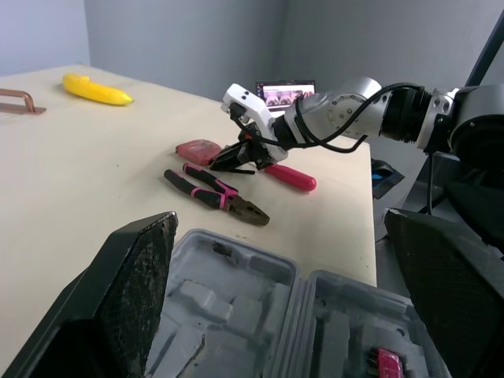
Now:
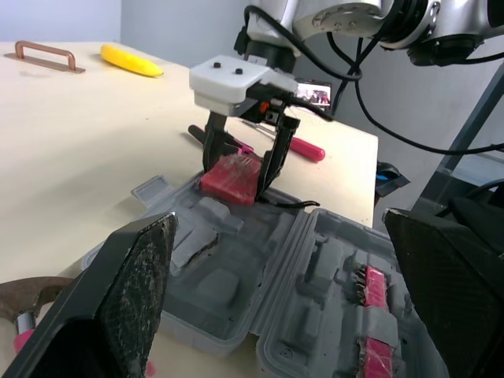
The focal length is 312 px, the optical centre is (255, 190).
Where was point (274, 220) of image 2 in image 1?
[268, 296]
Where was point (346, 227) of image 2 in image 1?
[348, 289]
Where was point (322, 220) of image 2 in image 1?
[321, 284]
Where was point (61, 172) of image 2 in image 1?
[14, 270]
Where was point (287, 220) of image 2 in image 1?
[282, 295]
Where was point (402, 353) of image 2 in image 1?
out of view
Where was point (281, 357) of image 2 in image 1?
out of view
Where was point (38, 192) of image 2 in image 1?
out of view
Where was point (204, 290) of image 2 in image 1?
out of view
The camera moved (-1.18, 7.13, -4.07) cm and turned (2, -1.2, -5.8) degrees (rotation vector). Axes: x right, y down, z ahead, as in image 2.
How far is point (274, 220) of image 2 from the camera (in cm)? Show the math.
Same point in image 1: (268, 296)
Lens distortion: small
Corrected for the turn = (268, 296) rotated by (-2, 1.2, 5.8) degrees = (263, 309)
Disparity in y = 309 - 220 = 89 px
Pixels from centre = 309 - 190 = 119 px
Depth = (focal length * move down - pixels from centre * move ahead) / disparity = (312 * 7.13 - 119 * (-4.07)) / 89 = (2224.56 - (-484.33)) / 89 = 2708.89 / 89 = 30.4 cm
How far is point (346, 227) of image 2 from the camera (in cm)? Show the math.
Same point in image 1: (348, 289)
Lens distortion: small
Corrected for the turn = (348, 289) rotated by (-2, 1.2, 5.8) degrees = (345, 311)
Disparity in y = 311 - 227 = 84 px
Pixels from centre = 311 - 190 = 121 px
Depth = (focal length * move down - pixels from centre * move ahead) / disparity = (312 * 7.13 - 121 * (-4.07)) / 84 = (2224.56 - (-492.47)) / 84 = 2717.03 / 84 = 32.3 cm
